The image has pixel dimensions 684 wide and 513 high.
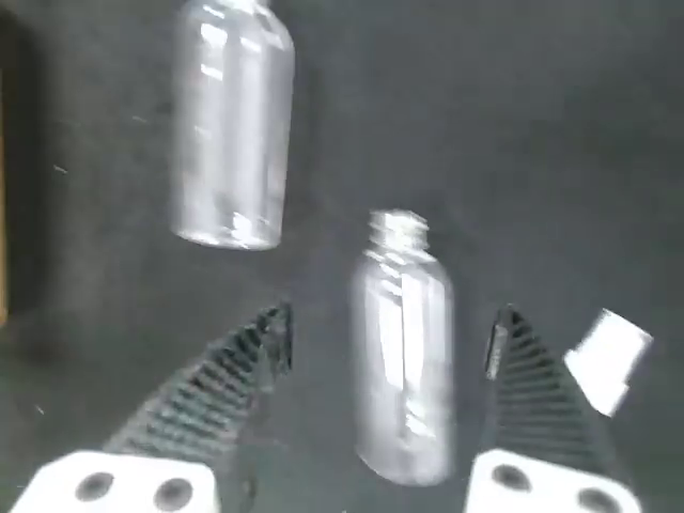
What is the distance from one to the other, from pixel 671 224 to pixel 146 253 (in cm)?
23.9

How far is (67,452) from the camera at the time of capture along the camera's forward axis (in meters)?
0.256

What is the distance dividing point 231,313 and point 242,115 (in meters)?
0.095

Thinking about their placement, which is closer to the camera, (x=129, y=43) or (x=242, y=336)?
(x=242, y=336)

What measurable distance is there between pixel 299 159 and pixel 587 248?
135 millimetres

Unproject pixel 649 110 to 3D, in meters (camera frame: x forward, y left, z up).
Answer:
(0.204, -0.132, 0.060)

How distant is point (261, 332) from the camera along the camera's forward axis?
118 millimetres

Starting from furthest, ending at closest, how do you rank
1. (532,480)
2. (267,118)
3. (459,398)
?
(459,398) > (267,118) > (532,480)

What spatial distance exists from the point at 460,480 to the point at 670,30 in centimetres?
22.6

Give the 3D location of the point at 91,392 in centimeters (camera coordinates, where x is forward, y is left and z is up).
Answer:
(24.8, 12.5, -7.1)

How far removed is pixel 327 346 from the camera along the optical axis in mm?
236

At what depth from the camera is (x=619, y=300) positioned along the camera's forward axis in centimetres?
22.3

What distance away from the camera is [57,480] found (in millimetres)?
75

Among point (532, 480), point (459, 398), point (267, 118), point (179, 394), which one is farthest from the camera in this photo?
point (459, 398)

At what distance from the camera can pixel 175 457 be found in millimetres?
85

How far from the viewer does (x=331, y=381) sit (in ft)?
0.788

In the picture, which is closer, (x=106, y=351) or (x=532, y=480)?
(x=532, y=480)

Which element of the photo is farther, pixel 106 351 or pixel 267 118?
pixel 106 351

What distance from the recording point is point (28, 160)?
22.4 centimetres

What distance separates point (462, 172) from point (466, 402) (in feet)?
0.367

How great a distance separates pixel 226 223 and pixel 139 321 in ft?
0.256

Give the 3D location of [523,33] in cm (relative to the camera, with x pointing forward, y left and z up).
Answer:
(20.1, -7.7, 9.1)

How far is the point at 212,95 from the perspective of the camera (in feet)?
0.640
